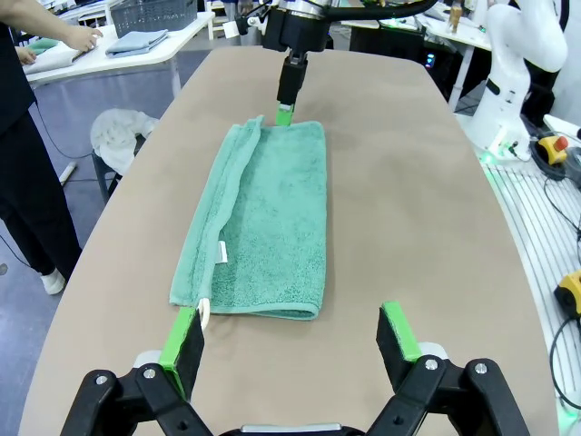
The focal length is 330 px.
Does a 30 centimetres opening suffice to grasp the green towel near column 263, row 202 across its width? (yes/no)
Yes.
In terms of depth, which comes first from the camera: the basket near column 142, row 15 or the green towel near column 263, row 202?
I'd say the green towel.
